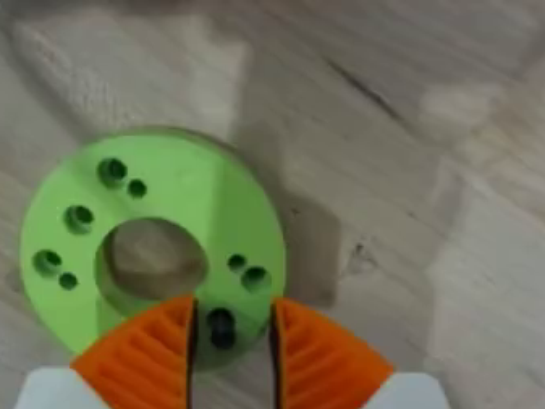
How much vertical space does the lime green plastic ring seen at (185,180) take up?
It's 0.036 m tall.
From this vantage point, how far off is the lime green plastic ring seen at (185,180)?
Estimated at 0.174 m.
